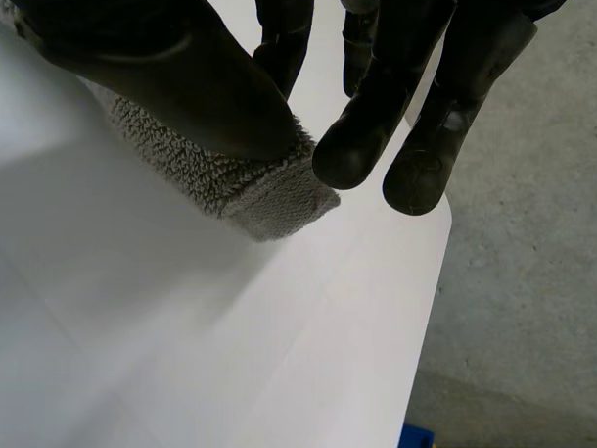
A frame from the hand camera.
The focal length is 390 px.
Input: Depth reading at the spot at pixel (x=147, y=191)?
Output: ~19.0 cm.
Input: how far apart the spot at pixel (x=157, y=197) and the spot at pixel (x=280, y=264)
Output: ~9.1 cm.
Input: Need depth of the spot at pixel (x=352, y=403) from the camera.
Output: ~27.0 cm.
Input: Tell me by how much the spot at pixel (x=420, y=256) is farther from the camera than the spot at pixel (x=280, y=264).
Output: ~19.8 cm.
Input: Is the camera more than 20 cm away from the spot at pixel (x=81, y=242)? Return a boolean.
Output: False
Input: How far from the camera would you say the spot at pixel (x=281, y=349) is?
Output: ~22.9 cm.
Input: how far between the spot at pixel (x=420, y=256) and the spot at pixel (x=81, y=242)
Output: ~37.1 cm.
